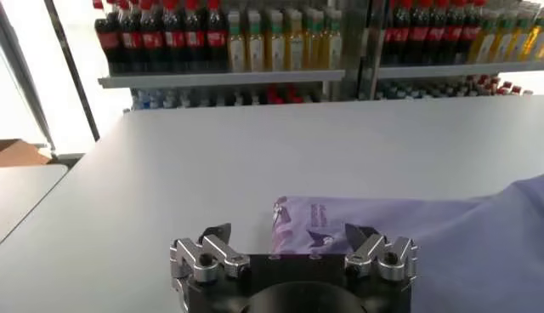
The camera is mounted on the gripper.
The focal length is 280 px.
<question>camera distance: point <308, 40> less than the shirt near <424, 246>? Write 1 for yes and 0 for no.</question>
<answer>0</answer>
